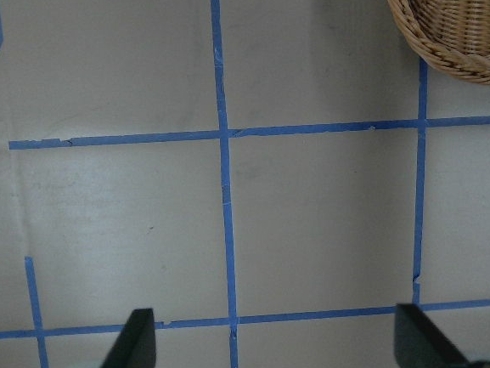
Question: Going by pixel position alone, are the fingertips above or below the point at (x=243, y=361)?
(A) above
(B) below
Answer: A

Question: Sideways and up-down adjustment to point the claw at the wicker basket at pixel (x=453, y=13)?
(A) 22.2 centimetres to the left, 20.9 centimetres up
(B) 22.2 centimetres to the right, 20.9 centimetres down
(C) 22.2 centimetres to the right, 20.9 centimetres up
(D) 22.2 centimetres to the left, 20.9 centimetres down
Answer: C

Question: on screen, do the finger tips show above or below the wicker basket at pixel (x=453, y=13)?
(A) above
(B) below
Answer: B

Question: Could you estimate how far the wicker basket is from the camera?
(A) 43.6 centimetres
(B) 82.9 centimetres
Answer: A

